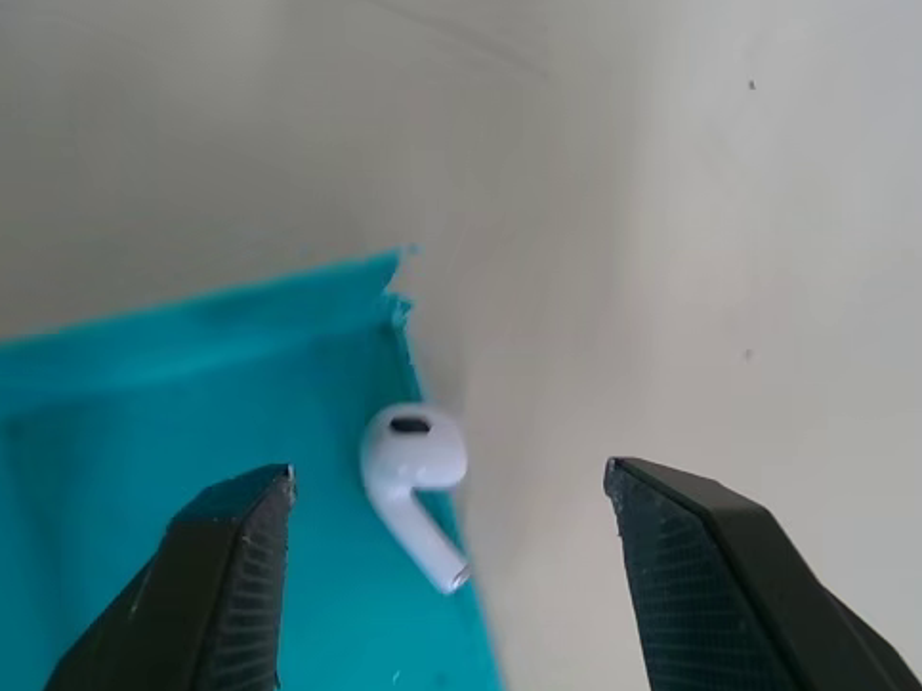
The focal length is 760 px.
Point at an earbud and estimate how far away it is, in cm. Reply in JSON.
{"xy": [413, 464], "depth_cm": 12.7}
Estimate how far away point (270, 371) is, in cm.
14.3
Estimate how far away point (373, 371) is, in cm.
14.4
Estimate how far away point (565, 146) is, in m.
0.157
